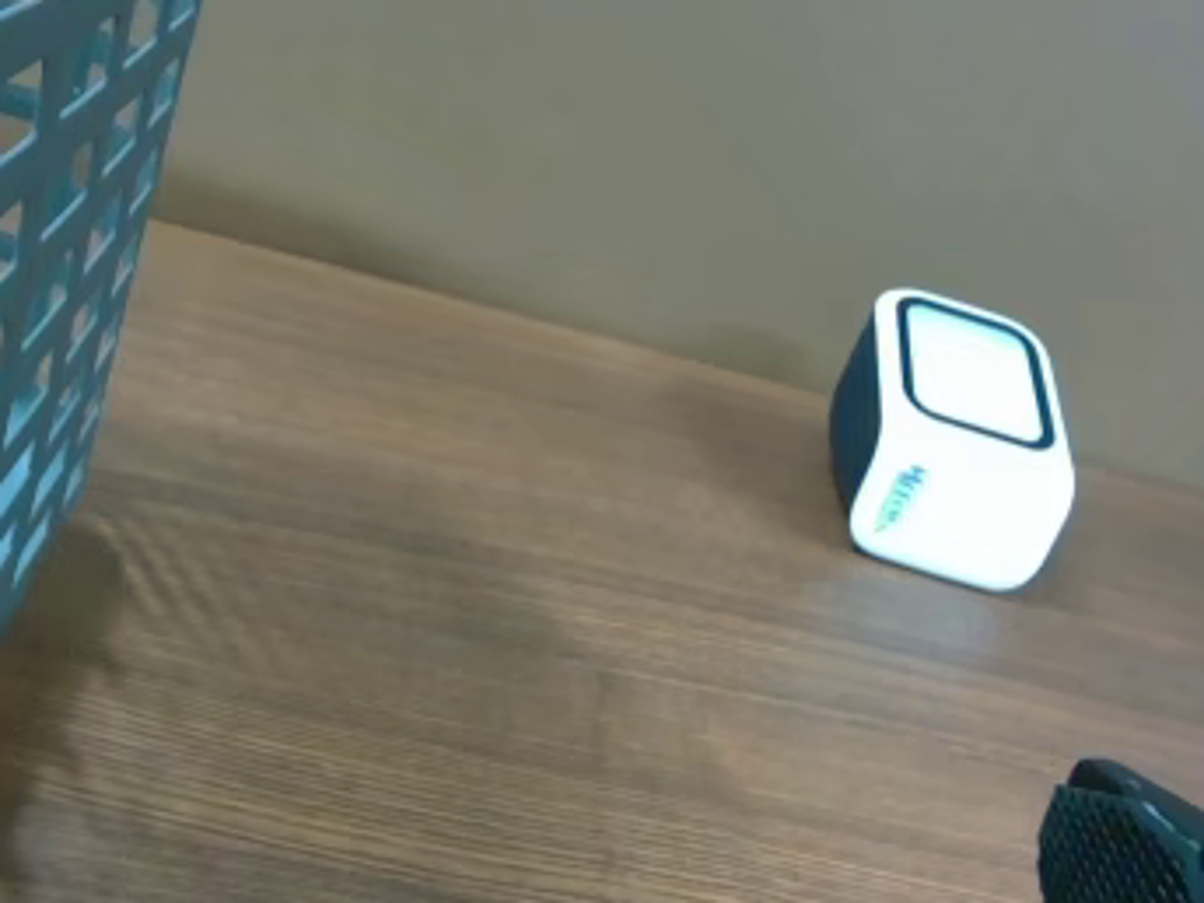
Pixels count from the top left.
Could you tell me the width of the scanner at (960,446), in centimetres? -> Around 11.0 cm across.
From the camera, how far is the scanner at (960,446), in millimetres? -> About 482 mm.
